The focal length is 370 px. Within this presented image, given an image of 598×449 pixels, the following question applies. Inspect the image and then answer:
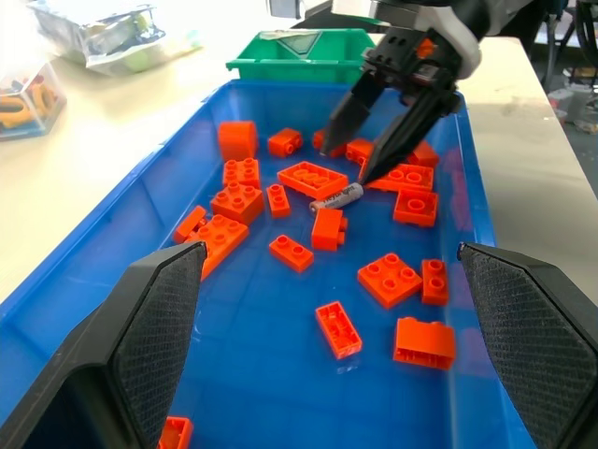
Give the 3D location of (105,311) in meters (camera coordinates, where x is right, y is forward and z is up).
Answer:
(-0.033, 0.063, -0.015)

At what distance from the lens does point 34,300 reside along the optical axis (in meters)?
0.177

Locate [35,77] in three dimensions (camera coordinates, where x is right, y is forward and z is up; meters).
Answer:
(-0.340, 0.473, 0.196)

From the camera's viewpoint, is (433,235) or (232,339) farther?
(433,235)

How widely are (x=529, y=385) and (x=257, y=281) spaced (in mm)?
190

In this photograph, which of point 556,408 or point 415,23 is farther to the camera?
point 415,23

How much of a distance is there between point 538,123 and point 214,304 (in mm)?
409

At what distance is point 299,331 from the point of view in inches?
8.56

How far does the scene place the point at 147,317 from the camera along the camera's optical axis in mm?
65

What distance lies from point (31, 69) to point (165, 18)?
240 mm

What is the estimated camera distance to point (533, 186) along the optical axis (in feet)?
1.044

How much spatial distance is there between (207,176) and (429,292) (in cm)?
21.3

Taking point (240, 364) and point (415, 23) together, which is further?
point (415, 23)

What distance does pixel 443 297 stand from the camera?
219 millimetres

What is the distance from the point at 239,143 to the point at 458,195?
197 millimetres

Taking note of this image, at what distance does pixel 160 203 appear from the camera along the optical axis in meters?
0.269

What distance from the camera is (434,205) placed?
0.880 ft

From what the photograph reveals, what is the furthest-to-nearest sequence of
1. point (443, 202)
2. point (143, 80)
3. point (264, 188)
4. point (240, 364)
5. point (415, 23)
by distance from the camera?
1. point (143, 80)
2. point (264, 188)
3. point (443, 202)
4. point (415, 23)
5. point (240, 364)

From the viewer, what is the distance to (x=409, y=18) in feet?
0.763

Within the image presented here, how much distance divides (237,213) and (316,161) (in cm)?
11.2

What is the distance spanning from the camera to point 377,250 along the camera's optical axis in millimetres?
260

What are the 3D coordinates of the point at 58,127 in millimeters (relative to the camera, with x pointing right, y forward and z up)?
(-308, 470, 130)

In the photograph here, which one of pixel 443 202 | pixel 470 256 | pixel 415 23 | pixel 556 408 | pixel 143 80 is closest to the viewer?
pixel 556 408
